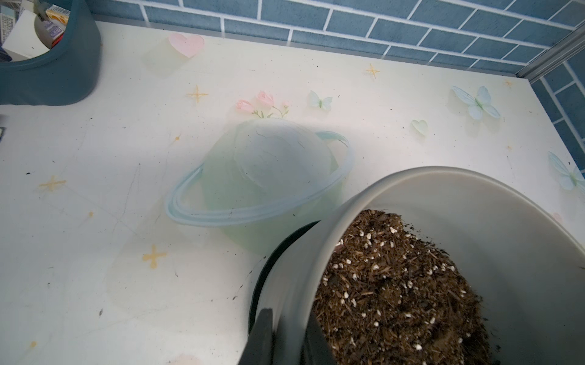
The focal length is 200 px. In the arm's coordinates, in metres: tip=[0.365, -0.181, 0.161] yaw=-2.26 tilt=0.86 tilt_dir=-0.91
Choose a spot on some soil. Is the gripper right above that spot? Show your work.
Soil: at (397, 306)
Where the gripper would land: (254, 292)
Error right in the image ≈ 0.102 m
Error up in the image ≈ -0.007 m
Image right, in the arm's axes = (cos(yaw), sin(yaw)) = (cos(-2.26), sin(-2.26)) = (-0.636, -0.772)
Image up, in the arm's axes = (-sin(yaw), cos(yaw)) = (0.772, -0.636)
Move = error right · image right + error up · image up = 0.102 · (-0.636, -0.772) + (-0.007) · (0.772, -0.636) = (-0.070, -0.074) m
Goal = tip + move = (0.365, -0.181) + (-0.070, -0.074) = (0.295, -0.255) m
Distance to move = √((-0.070)² + (-0.074)²) = 0.102 m
Lined up (within 0.02 m)? 0.102 ≥ 0.02, so no
